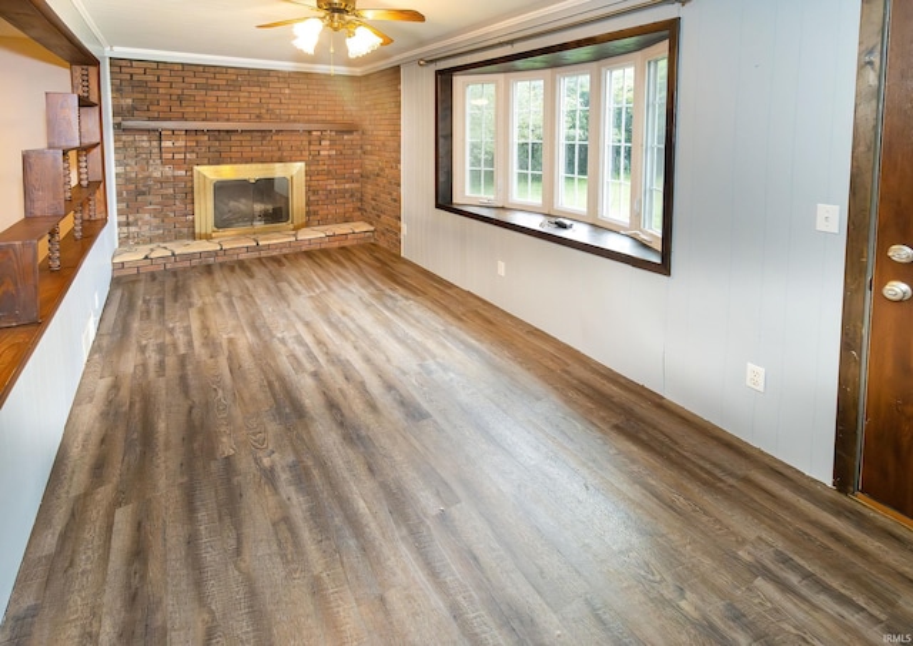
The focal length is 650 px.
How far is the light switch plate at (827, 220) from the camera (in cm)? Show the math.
Edge pixels: (828, 204), (828, 233)
Actual size ≈ 11.3 cm
Apparent size = 233 − 204 = 29 px
Distance from the camera = focal length × actual size / apparent size = 650 × 11.3 / 29 = 253.3 cm
